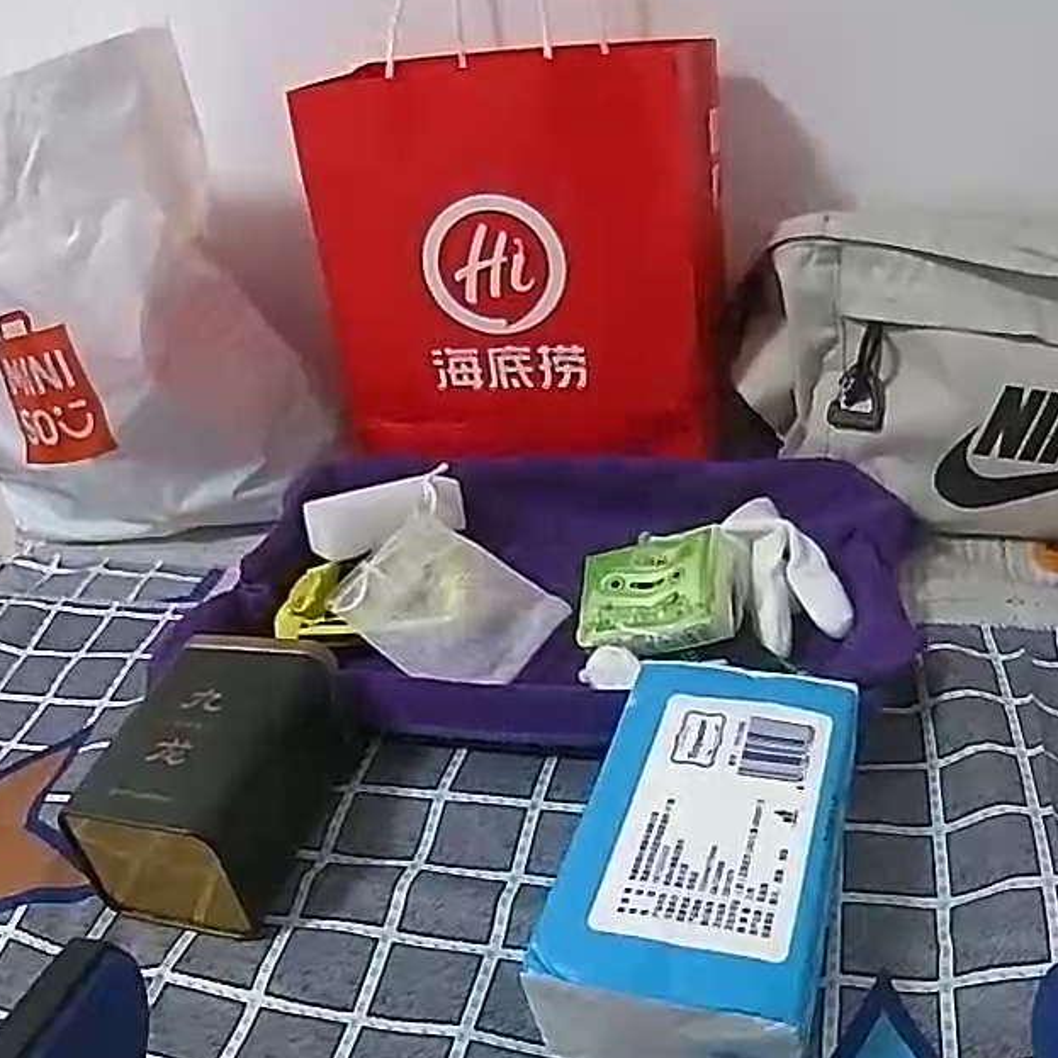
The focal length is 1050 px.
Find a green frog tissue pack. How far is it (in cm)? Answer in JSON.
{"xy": [652, 585], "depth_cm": 50.1}
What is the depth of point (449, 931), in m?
0.393
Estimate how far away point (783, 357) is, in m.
0.595
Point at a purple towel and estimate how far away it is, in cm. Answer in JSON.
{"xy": [467, 709], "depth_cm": 45.7}
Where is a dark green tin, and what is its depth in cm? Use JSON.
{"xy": [206, 776], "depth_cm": 38.1}
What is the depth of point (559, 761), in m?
0.466
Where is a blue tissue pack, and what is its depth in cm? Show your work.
Position in the image: (700, 873)
Opposite edges: (568, 853), (840, 897)
Span in the image = √((840 − 568)² + (897 − 853)²) = 276 px
Real span ≈ 9.1 cm
Depth = focal length × real span / span in the image = 1050 × 9.1 / 276 = 34.6 cm
